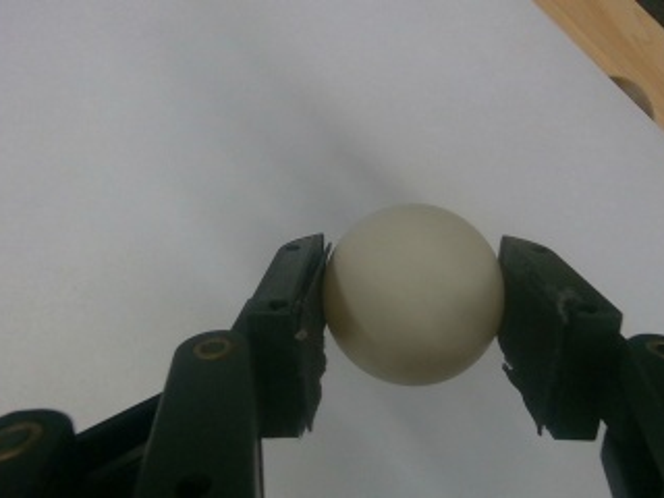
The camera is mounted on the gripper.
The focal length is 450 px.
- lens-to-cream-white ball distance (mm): 85
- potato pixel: Not found
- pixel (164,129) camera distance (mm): 225
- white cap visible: No
